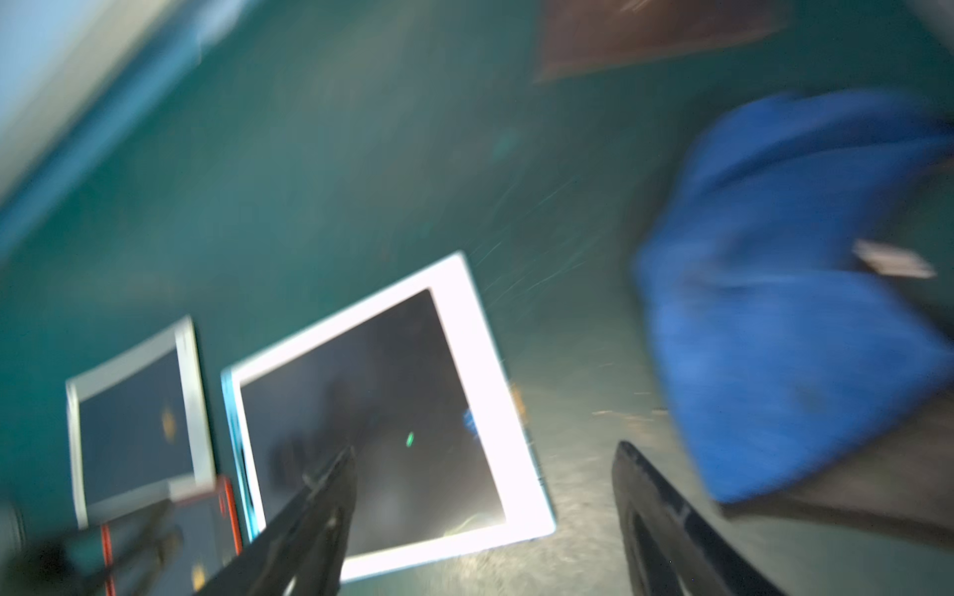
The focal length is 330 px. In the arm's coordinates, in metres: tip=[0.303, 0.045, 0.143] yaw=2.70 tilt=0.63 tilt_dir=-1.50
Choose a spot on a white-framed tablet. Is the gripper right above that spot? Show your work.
White-framed tablet: at (389, 379)
Spot straight below the gripper: (549, 379)
Offset right in the image ≈ -0.129 m
Offset up in the image ≈ -0.009 m
Image right, in the arm's axes = (cos(yaw), sin(yaw)) = (cos(2.70), sin(2.70)) = (-0.904, 0.427)
Image up, in the arm's axes = (-sin(yaw), cos(yaw)) = (-0.427, -0.904)
Move = offset right × image right + offset up × image up = -0.129 × (-0.904, 0.427) + (-0.009) × (-0.427, -0.904) = (0.120, -0.047) m
New position = tip + move = (0.303, 0.045) + (0.120, -0.047) = (0.423, -0.002) m
Distance to move = √(0.120² + (-0.047)²) = 0.129 m
Lined up (within 0.02 m)? 0.129 ≥ 0.02, so no
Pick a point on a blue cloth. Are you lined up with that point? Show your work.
Blue cloth: at (796, 356)
Spot straight below the gripper: (549, 379)
Offset right in the image ≈ 0.123 m
Offset up in the image ≈ 0.023 m
Image right, in the arm's axes = (cos(yaw), sin(yaw)) = (cos(2.70), sin(2.70)) = (-0.904, 0.427)
Image up, in the arm's axes = (-sin(yaw), cos(yaw)) = (-0.427, -0.904)
Move = offset right × image right + offset up × image up = 0.123 × (-0.904, 0.427) + 0.023 × (-0.427, -0.904) = (-0.121, 0.032) m
New position = tip + move = (0.303, 0.045) + (-0.121, 0.032) = (0.182, 0.077) m
Distance to move = √((-0.121)² + 0.032²) = 0.125 m
Lined up (within 0.02 m)? 0.125 ≥ 0.02, so no
